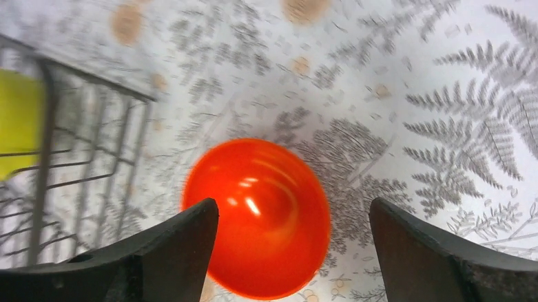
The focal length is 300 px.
In the photo, the dish rack at pixel (x=65, y=208) appears, relative to the orange bowl at pixel (x=260, y=182), more to the left.
Distance to the camera of the orange bowl at pixel (x=260, y=182), compared with the dish rack at pixel (x=65, y=208): closer.
